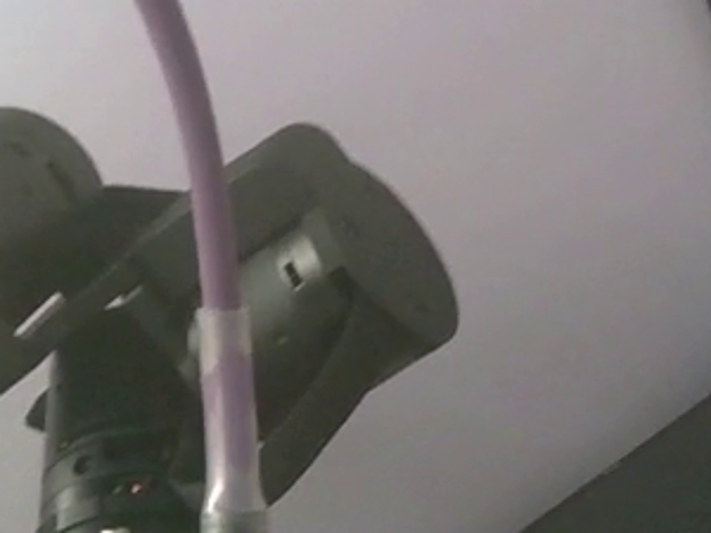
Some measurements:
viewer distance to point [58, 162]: 298 mm
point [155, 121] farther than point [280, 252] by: 490 mm
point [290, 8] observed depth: 751 mm
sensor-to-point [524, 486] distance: 862 mm
